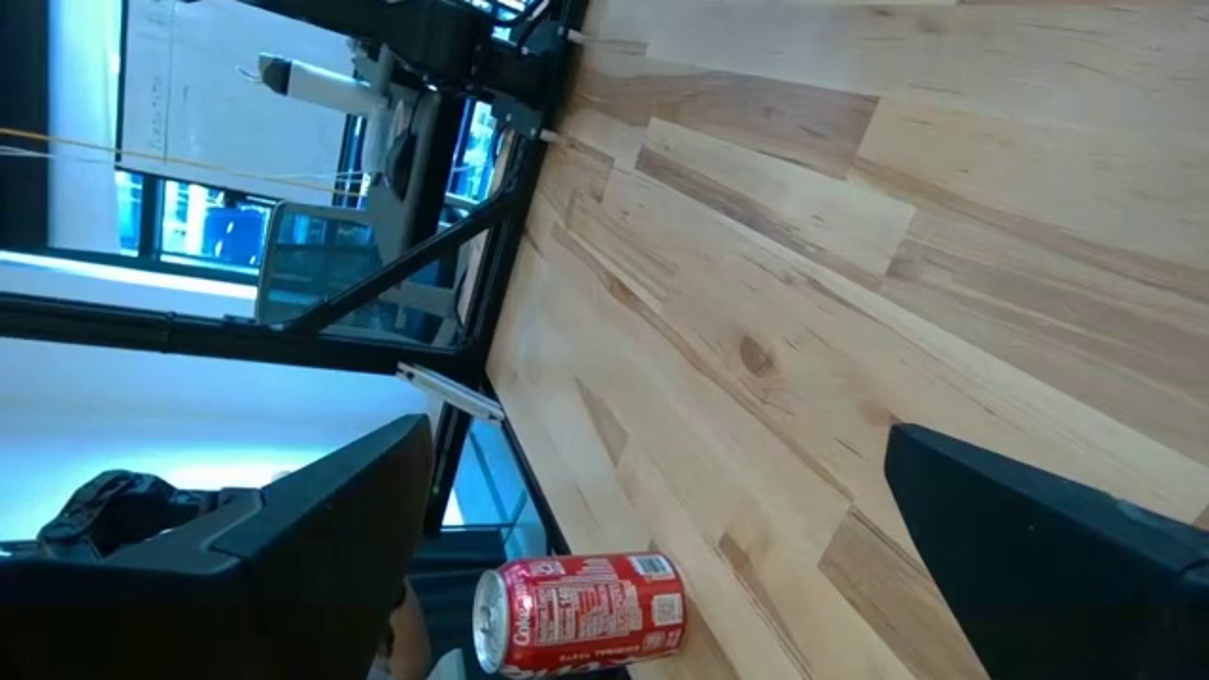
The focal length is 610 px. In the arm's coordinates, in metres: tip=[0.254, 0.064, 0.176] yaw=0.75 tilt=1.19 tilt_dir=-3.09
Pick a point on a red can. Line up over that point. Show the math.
Red can: at (577, 614)
Where the gripper would land: (1172, 477)
Error right in the picture ≈ -0.252 m
Error up in the picture ≈ -0.066 m
Picture right, in the arm's axes = (cos(yaw), sin(yaw)) = (cos(0.75), sin(0.75)) = (0.732, 0.682)
Picture up, in the arm's axes = (-sin(yaw), cos(yaw)) = (-0.682, 0.732)
Move = error right × picture right + error up × picture up = -0.252 × (0.732, 0.682) + (-0.066) × (-0.682, 0.732) = (-0.139, -0.220) m
Goal = tip + move = (0.254, 0.064) + (-0.139, -0.220) = (0.115, -0.156) m
Length of the move = √((-0.139)² + (-0.220)²) = 0.260 m
Lined up before the move (within 0.02 m)? 0.260 ≥ 0.02, so no
